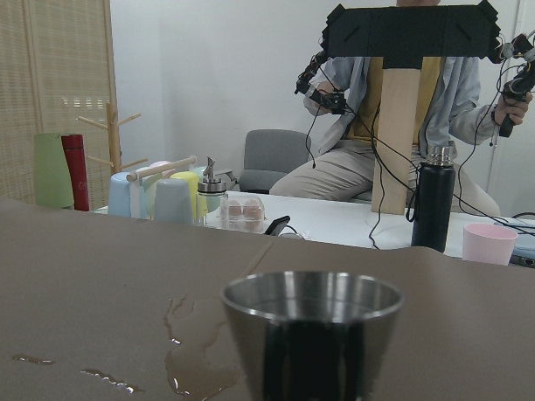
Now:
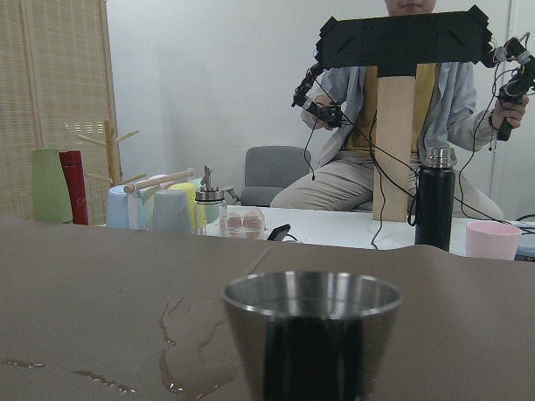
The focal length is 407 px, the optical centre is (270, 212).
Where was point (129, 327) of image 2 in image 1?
[135, 324]
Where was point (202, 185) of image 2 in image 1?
[204, 176]
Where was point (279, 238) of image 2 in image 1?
[278, 229]
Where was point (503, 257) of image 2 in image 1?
[499, 260]
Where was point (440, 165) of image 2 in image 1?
[441, 163]
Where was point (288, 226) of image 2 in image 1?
[287, 218]
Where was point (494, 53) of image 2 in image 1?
[501, 49]
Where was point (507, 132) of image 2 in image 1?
[509, 128]
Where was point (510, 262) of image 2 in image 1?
[505, 267]
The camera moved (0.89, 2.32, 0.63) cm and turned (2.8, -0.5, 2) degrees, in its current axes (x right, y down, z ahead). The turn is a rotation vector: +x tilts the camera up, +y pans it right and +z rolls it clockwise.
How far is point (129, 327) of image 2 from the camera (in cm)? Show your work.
Same point in image 1: (135, 324)
Lens distortion: small
Corrected for the turn = (135, 324) rotated by (-2.8, 0.5, -2) degrees = (141, 350)
Shift in y = 350 - 327 = 23 px
Pixels from centre = 350 - 212 = 138 px
Depth = (focal length · move down - pixels from centre · move ahead) / shift = (407 · 2.32 - 138 · 0.63) / 23 = (944.24 - 86.94) / 23 = 857.3 / 23 = 37.3 cm
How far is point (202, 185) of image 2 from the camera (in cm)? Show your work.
Same point in image 1: (204, 176)
Lens distortion: small
Corrected for the turn = (204, 176) rotated by (-2.8, 0.5, -2) degrees = (207, 198)
Shift in y = 198 - 185 = 13 px
Pixels from centre = 198 - 212 = -14 px
Depth = (focal length · move down - pixels from centre · move ahead) / shift = (407 · 2.32 - (-14) · 0.63) / 13 = (944.24 - (-8.82)) / 13 = 953.06 / 13 = 73.3 cm
